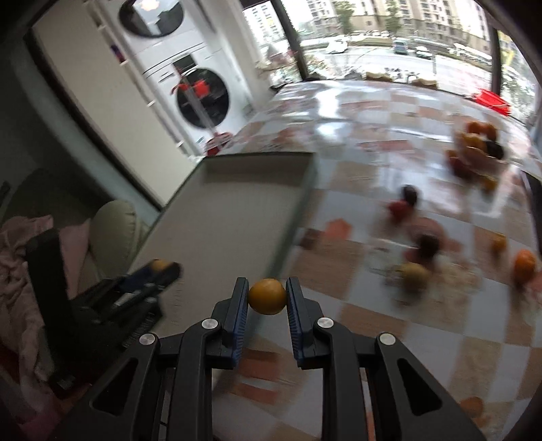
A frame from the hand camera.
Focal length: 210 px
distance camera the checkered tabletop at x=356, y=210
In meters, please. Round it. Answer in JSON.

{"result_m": 0.22}

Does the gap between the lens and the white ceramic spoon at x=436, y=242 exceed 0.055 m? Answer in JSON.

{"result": null}

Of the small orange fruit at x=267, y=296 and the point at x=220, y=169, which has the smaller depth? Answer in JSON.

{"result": "small orange fruit at x=267, y=296"}

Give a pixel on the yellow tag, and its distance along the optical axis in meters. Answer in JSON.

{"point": null, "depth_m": null}

